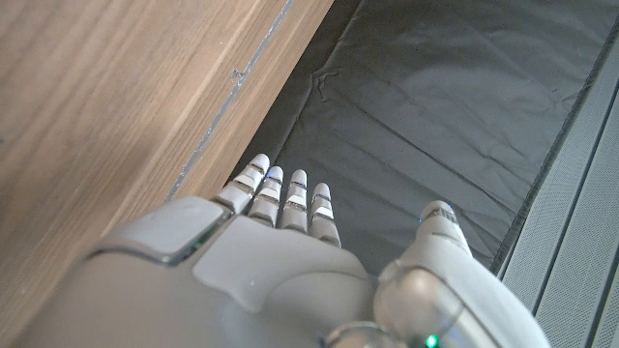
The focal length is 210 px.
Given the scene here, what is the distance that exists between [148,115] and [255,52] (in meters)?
0.19

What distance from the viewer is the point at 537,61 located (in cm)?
69.1

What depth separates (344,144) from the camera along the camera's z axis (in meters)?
0.60

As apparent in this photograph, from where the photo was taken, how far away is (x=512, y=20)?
0.68m

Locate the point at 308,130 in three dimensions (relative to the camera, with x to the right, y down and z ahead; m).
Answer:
(-0.014, -0.130, 0.583)

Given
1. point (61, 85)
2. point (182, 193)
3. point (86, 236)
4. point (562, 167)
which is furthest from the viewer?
point (562, 167)

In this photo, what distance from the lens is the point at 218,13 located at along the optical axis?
0.636ft

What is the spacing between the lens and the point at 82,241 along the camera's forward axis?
182 mm

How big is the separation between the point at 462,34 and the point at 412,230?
572 millimetres

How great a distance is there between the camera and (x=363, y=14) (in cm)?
61.3

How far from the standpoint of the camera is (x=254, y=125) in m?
0.52

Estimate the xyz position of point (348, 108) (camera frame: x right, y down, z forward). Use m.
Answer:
(0.099, -0.188, 0.599)

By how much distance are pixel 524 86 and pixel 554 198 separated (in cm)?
51.6

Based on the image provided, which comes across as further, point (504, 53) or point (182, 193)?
point (504, 53)

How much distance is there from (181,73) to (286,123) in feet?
1.29

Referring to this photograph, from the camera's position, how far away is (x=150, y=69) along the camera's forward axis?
0.516 feet

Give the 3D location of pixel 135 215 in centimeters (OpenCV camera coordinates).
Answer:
(-19.5, 3.4, 23.6)

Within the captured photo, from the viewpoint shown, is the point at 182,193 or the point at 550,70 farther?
the point at 550,70

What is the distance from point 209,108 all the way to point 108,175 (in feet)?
0.43

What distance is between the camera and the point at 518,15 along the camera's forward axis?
68.2 centimetres

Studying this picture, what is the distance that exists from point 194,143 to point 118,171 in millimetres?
107

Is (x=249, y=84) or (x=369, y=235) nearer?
(x=249, y=84)

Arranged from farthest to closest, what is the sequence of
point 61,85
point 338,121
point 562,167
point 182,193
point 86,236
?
1. point 562,167
2. point 338,121
3. point 182,193
4. point 86,236
5. point 61,85
